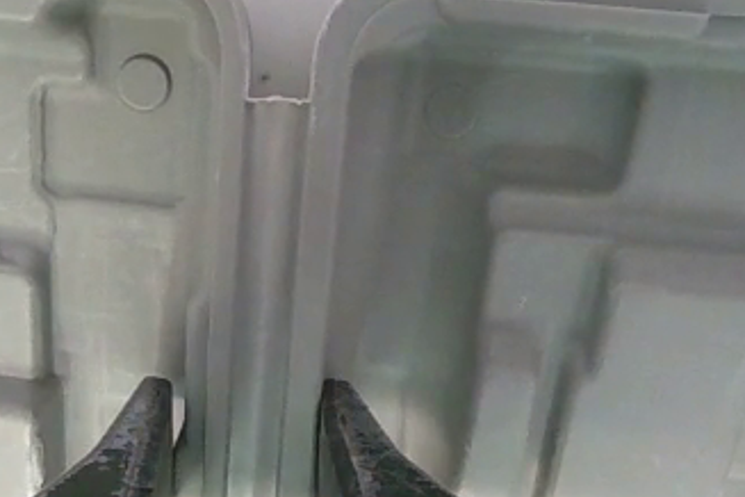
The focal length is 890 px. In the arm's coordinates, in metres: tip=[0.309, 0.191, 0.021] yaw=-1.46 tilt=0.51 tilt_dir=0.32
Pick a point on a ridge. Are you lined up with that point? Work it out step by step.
Ridge: pixel (258, 208)
Going straight down, the gripper lands at: (248, 398)
Offset right in the picture ≈ 0.002 m
Offset up in the picture ≈ 0.036 m
Picture right, in the arm's axes = (cos(yaw), sin(yaw)) = (cos(-1.46), sin(-1.46)) = (0.111, -0.994)
Picture up, in the arm's axes = (-sin(yaw), cos(yaw)) = (0.994, 0.111)
Move = offset right · picture right + offset up · picture up = 0.002 · (0.111, -0.994) + 0.036 · (0.994, 0.111) = (0.036, 0.002) m
Target = tip + move = (0.309, 0.191) + (0.036, 0.002) = (0.345, 0.193) m
Length of the move = √(0.036² + 0.002²) = 0.036 m
Lined up (within 0.02 m)? 0.036 ≥ 0.02, so no
